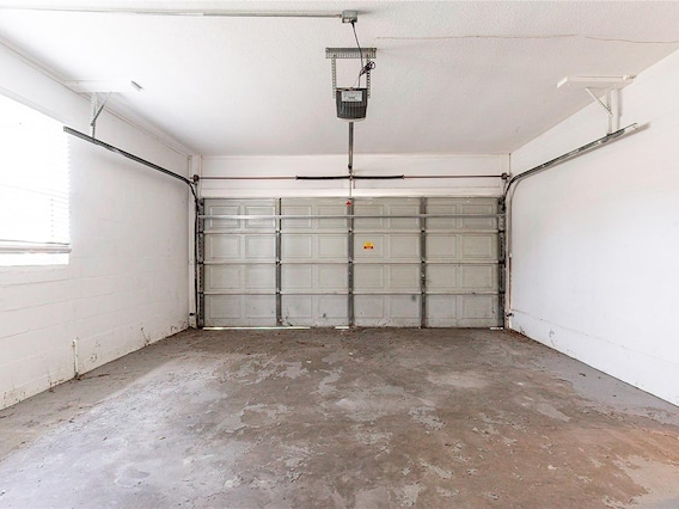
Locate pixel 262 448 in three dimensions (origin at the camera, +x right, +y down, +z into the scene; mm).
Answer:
(-466, 1185, 1874)

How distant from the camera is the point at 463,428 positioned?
206 centimetres

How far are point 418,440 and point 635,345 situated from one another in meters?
2.40

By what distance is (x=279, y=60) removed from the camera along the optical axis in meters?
2.52

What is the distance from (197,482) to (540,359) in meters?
3.61

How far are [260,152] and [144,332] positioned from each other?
3.10 m

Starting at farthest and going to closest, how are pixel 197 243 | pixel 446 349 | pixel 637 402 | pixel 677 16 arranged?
1. pixel 197 243
2. pixel 446 349
3. pixel 637 402
4. pixel 677 16

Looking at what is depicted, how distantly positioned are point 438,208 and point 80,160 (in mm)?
4679

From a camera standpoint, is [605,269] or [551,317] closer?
[605,269]

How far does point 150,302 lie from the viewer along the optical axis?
420cm

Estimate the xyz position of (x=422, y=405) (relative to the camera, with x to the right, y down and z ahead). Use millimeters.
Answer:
(661, 1194, 2387)

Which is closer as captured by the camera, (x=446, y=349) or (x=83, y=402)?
(x=83, y=402)

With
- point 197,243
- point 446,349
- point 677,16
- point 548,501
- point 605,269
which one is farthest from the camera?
point 197,243

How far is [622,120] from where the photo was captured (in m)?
2.87

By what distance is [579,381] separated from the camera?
9.30 ft

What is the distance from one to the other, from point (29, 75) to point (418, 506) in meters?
4.16

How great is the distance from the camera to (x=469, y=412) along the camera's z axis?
2266 millimetres

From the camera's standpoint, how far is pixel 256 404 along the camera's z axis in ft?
8.06

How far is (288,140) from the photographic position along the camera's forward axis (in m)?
4.40

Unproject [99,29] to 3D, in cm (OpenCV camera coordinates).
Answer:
(-168, -158, 220)

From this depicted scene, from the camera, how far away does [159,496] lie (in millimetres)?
1515

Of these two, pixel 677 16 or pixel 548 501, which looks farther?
pixel 677 16

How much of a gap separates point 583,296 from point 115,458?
444cm
